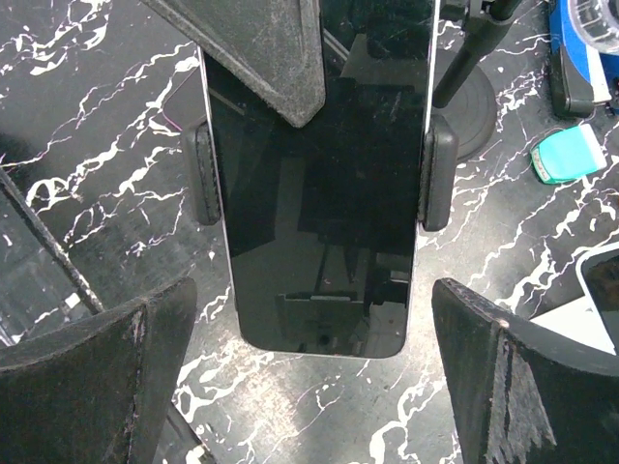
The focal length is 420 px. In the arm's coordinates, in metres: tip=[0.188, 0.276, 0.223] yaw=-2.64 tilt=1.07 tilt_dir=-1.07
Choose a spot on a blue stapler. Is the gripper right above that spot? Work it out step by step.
Blue stapler: pixel (594, 77)
Where the gripper would land: (312, 286)
Offset right in the picture ≈ 0.242 m
Offset up in the picture ≈ 0.194 m
Picture right, in the arm's axes = (cos(yaw), sin(yaw)) = (cos(-2.64), sin(-2.64)) = (-0.877, -0.481)
Picture up, in the arm's axes = (-sin(yaw), cos(yaw)) = (0.481, -0.877)
Move = offset right × picture right + offset up × picture up = 0.242 × (-0.877, -0.481) + 0.194 × (0.481, -0.877) = (-0.119, -0.287) m
New position = tip + move = (0.188, 0.276) + (-0.119, -0.287) = (0.069, -0.011) m
Distance to move = √((-0.119)² + (-0.287)²) = 0.311 m
Lined up (within 0.02 m)? 0.311 ≥ 0.02, so no
